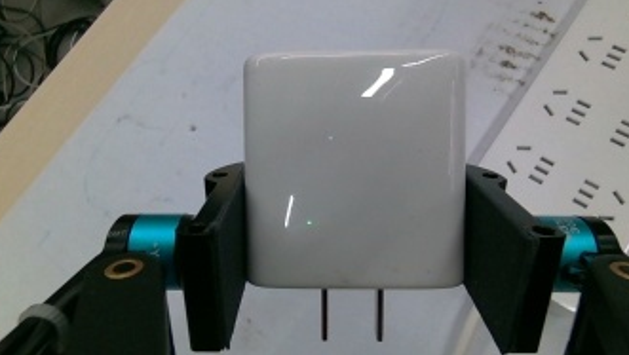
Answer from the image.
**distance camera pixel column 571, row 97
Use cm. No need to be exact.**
about 24 centimeters

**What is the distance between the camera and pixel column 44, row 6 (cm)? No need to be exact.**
about 137 centimeters

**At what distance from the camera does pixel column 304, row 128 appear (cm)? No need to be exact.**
about 8 centimeters

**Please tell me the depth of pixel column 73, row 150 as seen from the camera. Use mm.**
about 337 millimeters

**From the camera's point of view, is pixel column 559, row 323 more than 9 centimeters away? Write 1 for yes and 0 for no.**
1

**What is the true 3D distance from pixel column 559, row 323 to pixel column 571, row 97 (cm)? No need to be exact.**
about 13 centimeters

